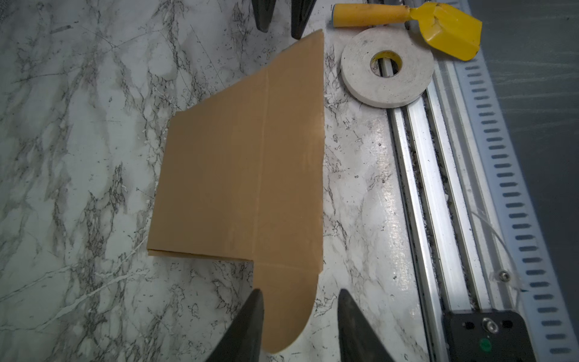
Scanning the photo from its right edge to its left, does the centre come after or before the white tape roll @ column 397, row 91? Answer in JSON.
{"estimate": "after"}

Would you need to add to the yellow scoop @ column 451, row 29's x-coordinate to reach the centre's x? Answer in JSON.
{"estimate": "no"}

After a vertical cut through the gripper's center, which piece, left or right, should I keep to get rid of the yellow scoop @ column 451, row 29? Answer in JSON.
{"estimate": "left"}

